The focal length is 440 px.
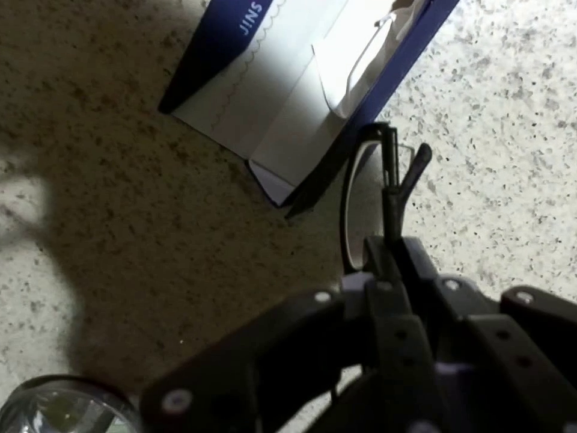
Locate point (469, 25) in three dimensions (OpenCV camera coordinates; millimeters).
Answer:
(115, -122, 276)

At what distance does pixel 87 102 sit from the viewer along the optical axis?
0.33 metres

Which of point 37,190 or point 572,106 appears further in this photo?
point 37,190

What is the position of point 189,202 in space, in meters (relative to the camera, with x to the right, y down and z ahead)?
(-0.077, -0.011, 0.348)

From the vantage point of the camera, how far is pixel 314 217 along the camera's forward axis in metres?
0.34

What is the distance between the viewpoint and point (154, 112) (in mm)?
322

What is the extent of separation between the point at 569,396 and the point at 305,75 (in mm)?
258

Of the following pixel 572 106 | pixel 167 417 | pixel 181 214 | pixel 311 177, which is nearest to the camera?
pixel 167 417

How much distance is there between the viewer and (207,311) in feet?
1.27

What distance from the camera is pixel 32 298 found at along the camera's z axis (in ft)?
1.33

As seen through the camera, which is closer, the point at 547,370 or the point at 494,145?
the point at 547,370

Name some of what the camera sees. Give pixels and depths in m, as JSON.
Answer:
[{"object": "eyeglasses", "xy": [390, 207], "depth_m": 0.178}, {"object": "case", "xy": [289, 97], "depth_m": 0.302}]

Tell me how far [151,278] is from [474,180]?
0.890ft

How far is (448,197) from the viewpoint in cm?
32.0

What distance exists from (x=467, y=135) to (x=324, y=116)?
0.10m

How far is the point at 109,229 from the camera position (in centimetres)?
36.6

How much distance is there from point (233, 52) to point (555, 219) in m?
0.26

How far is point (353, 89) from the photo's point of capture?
0.28 meters
